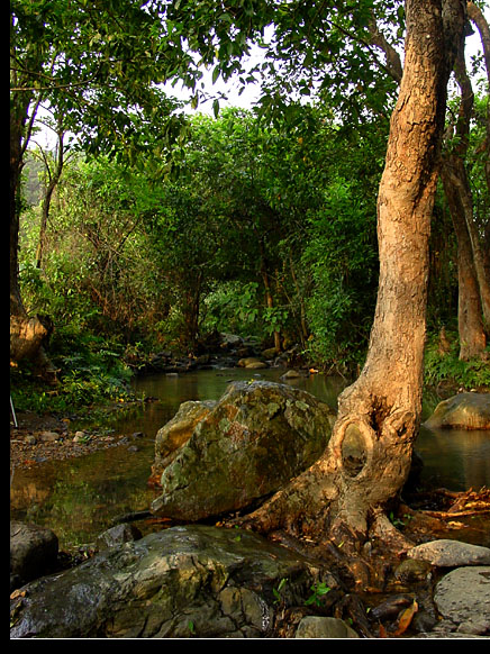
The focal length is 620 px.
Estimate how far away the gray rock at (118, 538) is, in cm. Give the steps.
Opposite edges: (95, 546), (140, 531)
Physical span ≈ 35.3 cm
Span in pixels = √((140 − 95)² + (546 − 531)²) = 47 px
Depth = focal length × physical span ÷ span in pixels = 620 × 35.3 ÷ 47 = 465.7 cm
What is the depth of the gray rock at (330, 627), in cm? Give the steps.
Opposite edges: (294, 634), (358, 635)
Physical span ≈ 32.4 cm
Span in pixels = √((358 − 294)² + (635 − 634)²) = 64 px
Depth = focal length × physical span ÷ span in pixels = 620 × 32.4 ÷ 64 = 313.9 cm
